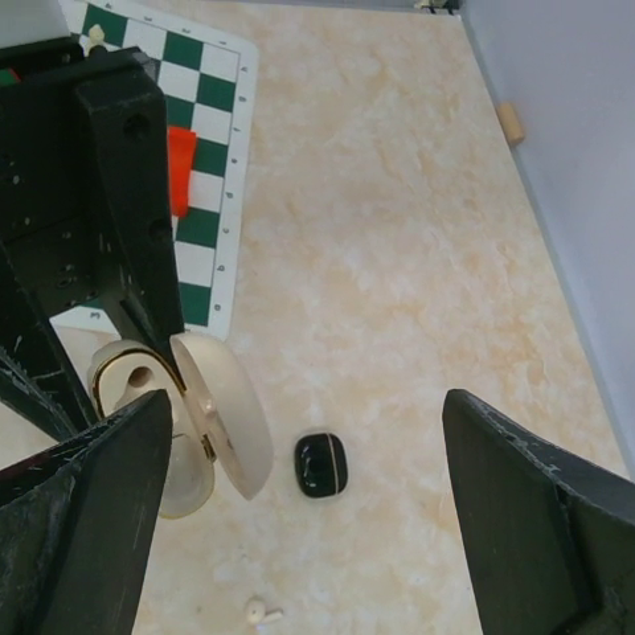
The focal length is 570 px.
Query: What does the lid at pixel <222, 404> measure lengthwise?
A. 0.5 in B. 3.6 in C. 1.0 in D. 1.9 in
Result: D
